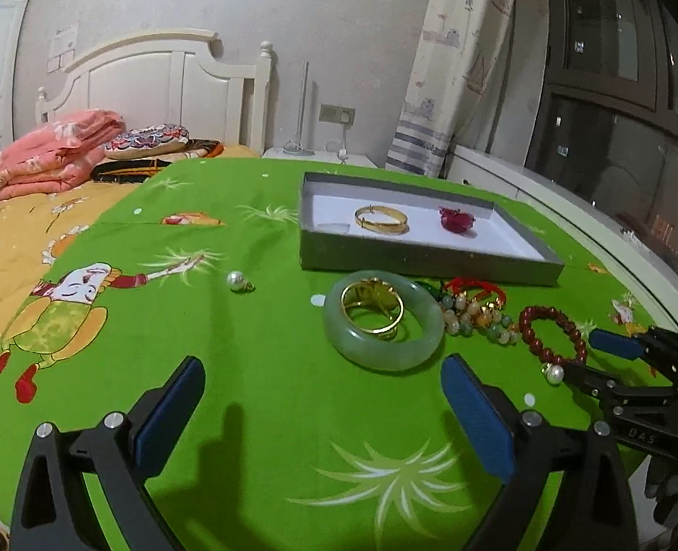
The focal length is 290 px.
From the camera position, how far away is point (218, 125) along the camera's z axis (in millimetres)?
1203

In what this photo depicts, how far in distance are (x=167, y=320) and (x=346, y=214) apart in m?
0.222

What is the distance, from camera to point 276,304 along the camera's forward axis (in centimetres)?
19.0

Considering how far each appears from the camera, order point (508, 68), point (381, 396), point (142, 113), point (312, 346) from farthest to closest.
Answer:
point (142, 113) > point (508, 68) > point (312, 346) > point (381, 396)

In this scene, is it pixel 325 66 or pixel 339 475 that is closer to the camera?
pixel 339 475

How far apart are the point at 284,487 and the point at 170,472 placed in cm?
5.0

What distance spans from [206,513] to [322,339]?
0.384 feet

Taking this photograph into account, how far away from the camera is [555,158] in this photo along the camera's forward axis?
2.941ft

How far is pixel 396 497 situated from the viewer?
0.097 meters

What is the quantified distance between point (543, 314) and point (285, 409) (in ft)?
0.764

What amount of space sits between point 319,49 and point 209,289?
4.653ft

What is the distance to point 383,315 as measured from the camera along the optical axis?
7.77 inches

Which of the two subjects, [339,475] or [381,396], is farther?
[381,396]

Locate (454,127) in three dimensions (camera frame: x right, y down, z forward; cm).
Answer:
(42.1, -52.8, 89.3)

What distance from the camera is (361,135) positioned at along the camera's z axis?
137.3 cm

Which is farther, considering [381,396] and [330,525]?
[381,396]

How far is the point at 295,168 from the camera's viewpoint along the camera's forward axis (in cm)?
46.7

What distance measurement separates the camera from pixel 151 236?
0.234m

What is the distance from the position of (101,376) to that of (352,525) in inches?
5.83

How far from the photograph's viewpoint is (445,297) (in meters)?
0.203

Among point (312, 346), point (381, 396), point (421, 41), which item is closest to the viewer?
point (381, 396)

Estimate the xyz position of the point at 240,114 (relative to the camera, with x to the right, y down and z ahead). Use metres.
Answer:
(-0.463, -0.779, 1.195)

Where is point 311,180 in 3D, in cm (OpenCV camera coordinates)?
(-3.3, -11.8, 34.8)
